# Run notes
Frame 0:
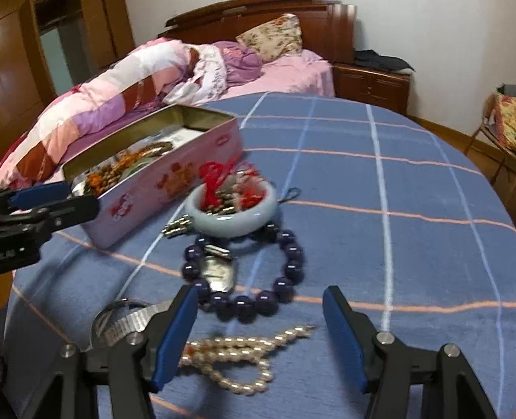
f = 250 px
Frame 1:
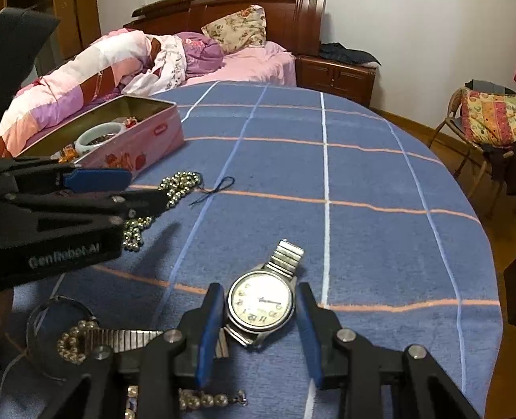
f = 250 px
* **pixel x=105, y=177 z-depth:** 15.5 cm
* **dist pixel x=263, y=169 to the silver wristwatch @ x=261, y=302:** 13.2 cm
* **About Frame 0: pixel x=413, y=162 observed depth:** 23.0 cm
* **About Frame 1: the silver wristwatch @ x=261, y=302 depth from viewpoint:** 11.5 cm
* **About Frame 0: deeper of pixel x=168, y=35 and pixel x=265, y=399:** pixel x=168, y=35
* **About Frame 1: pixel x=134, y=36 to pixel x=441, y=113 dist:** 211.3 cm
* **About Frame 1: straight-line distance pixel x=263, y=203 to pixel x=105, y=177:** 12.2 cm
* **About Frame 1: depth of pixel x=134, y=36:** 78.8 cm
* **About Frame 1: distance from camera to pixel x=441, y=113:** 144.9 cm
